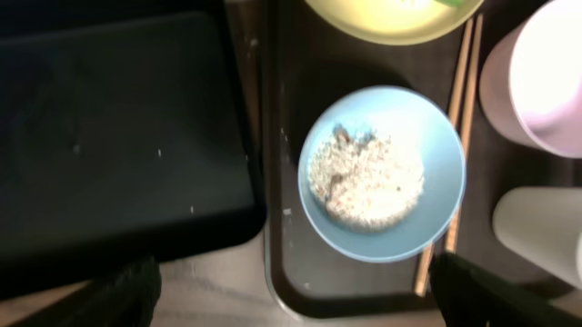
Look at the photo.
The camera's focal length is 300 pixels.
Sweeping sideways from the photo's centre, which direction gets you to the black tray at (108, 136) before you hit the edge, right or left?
left

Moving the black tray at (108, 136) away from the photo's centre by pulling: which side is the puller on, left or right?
left

